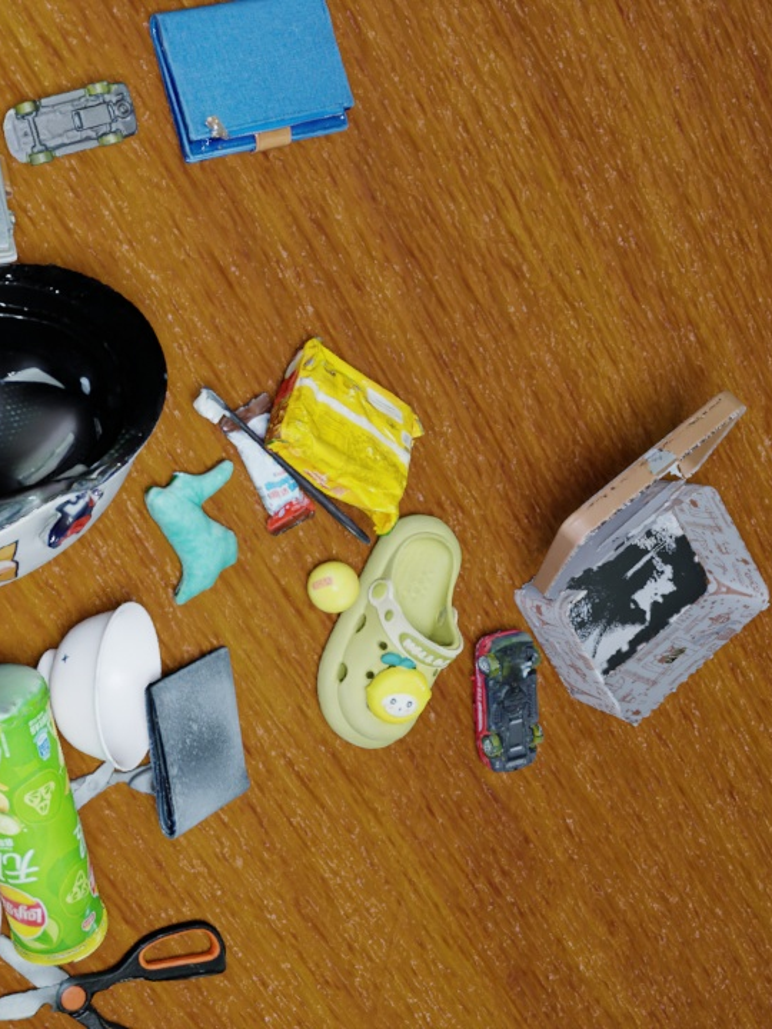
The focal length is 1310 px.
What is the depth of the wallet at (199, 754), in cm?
98.2
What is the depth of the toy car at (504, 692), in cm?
108.2
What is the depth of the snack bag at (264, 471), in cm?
98.8
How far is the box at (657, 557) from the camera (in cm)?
105.5
